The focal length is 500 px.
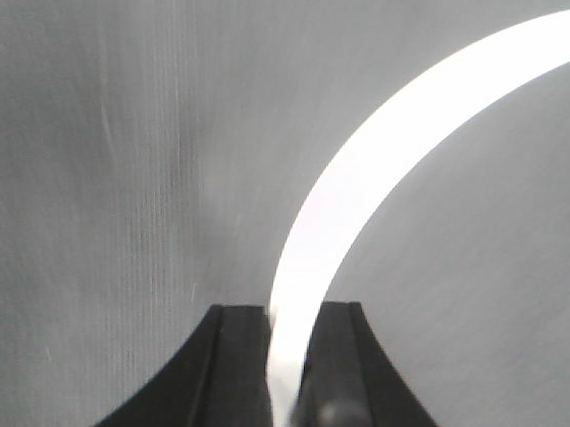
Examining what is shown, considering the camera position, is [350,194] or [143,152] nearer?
[350,194]

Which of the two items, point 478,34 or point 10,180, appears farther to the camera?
point 478,34

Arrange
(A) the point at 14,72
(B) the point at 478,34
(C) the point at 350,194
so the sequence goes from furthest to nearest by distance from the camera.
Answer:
(B) the point at 478,34 > (A) the point at 14,72 > (C) the point at 350,194

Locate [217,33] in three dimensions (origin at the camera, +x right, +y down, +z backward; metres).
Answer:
(-0.032, -0.087, -0.238)

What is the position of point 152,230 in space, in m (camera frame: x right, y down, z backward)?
(-0.062, 0.008, -0.236)

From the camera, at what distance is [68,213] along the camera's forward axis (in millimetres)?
232

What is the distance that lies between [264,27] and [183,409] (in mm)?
203

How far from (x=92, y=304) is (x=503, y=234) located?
0.668ft

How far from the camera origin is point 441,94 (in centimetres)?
10.0

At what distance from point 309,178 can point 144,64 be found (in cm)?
9.5

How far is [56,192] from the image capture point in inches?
9.09

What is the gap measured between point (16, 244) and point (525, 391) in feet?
0.840

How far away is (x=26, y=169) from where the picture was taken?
0.229 meters

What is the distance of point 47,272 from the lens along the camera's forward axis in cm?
23.1

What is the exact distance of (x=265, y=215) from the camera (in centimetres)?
24.3

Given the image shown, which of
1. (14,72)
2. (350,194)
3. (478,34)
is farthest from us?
(478,34)

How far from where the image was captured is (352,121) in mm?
248

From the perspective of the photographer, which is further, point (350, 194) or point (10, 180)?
point (10, 180)

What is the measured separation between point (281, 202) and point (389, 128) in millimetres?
145

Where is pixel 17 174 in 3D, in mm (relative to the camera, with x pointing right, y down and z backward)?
(-122, -18, -228)

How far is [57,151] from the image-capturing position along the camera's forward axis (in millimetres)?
230

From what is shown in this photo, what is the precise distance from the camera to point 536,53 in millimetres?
101

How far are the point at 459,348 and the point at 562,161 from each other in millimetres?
110
